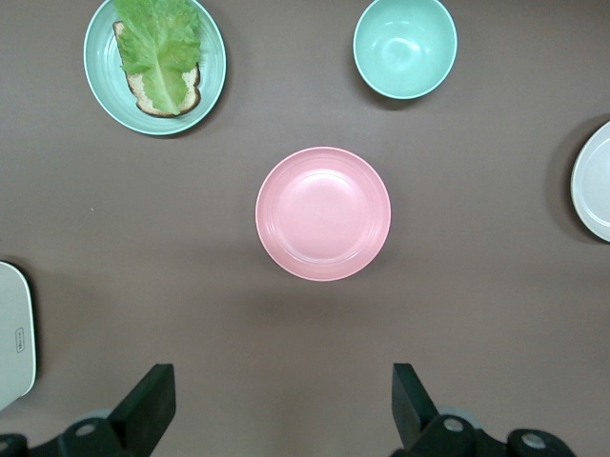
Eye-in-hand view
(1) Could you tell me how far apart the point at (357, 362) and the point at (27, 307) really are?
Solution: Estimated: 53.5 cm.
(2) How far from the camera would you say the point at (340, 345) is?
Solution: Its depth is about 59.7 cm.
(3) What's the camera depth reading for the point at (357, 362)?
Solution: 60.1 cm from the camera.
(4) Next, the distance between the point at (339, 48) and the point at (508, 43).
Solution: I'd say 23.9 cm.
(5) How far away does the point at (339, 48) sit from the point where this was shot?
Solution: Approximately 52.5 cm.
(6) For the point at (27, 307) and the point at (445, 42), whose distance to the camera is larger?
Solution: The farther one is the point at (27, 307).
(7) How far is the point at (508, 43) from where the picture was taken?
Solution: I'd estimate 52.0 cm.
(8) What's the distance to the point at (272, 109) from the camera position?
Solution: Depth: 54.1 cm.
